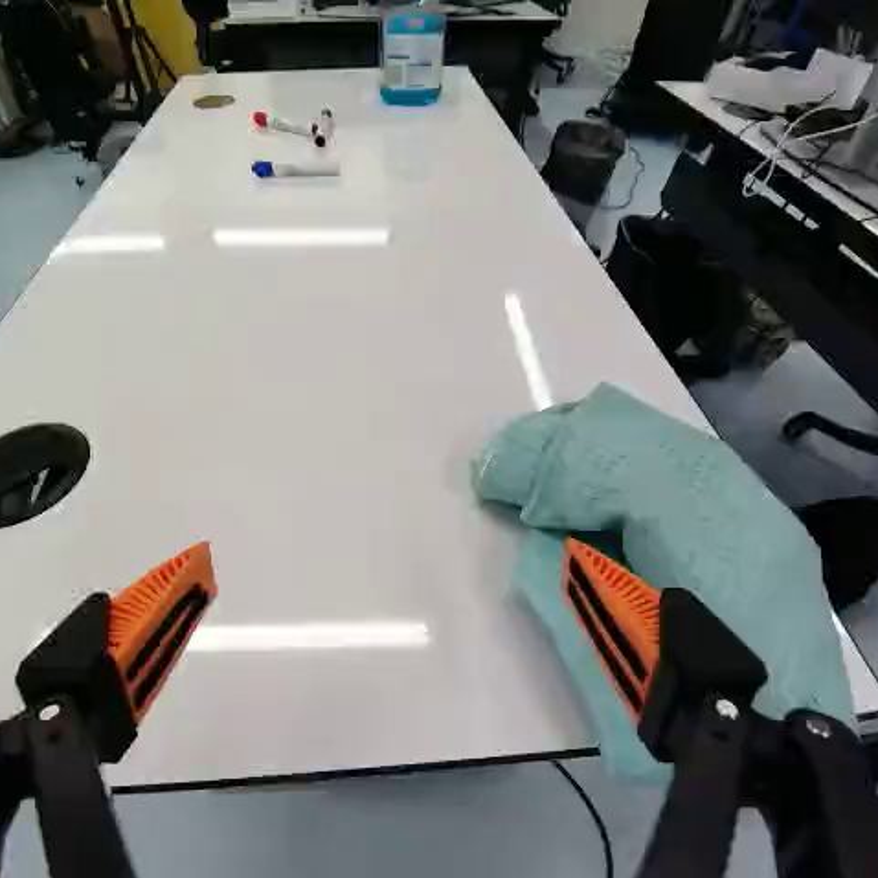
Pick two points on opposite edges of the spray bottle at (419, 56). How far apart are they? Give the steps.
True size ≈ 10.5 cm
Edges: (381, 56), (443, 56)
Size in the image = 443 - 381 = 62 px
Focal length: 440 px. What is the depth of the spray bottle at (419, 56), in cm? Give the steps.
Depth = focal length · true size / size in the image = 440 · 10.5 / 62 = 74.5 cm
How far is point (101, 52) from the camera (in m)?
2.723
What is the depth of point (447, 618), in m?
0.242
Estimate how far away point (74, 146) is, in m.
2.714
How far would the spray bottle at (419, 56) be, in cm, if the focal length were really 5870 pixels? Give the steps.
Depth = focal length · true size / size in the image = 5870 · 10.5 / 62 = 994.1 cm
